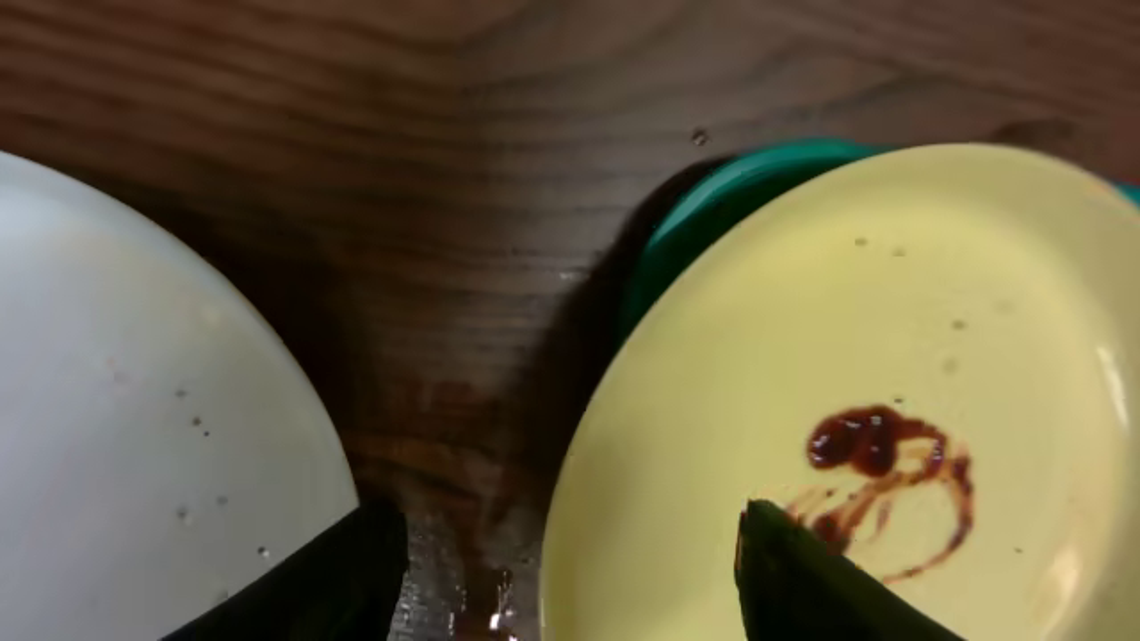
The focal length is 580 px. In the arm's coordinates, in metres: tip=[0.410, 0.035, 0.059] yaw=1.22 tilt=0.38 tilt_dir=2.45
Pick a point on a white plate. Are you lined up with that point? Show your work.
White plate: at (145, 410)
Where the gripper would land: (537, 419)
Gap right in the image: about -0.098 m
Gap up in the image: about 0.007 m
Image right, in the arm's axes = (cos(yaw), sin(yaw)) = (cos(1.22), sin(1.22)) = (0.344, 0.939)
Image up, in the arm's axes = (-sin(yaw), cos(yaw)) = (-0.939, 0.344)
Move = gap right * image right + gap up * image up = -0.098 * (0.344, 0.939) + 0.007 * (-0.939, 0.344) = (-0.040, -0.090) m
Target = tip + move = (0.410, 0.035) + (-0.040, -0.090) = (0.370, -0.055) m
Length of the move = sqrt((-0.040)^2 + (-0.090)^2) = 0.098 m
Lined up (within 0.02 m)? 0.098 >= 0.02, so no
